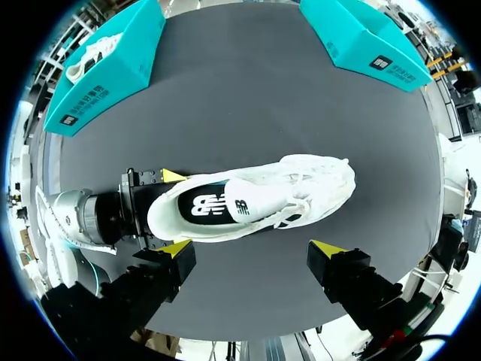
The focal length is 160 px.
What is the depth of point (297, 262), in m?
0.26
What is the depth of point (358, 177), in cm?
26.3
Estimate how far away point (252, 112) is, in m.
0.25
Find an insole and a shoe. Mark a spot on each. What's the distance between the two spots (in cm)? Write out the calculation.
Insole: pixel (203, 206), depth ≈ 21.2 cm
Shoe: pixel (293, 192), depth ≈ 17.5 cm
Offset in the image plane ≈ 11.7 cm
Depth offset = 21.2 - 17.5 = 3.7 cm
Straight-line distance = √(offset in the image plane² + depth offset²) = √(11.7² + 3.7²) = 12.3 cm
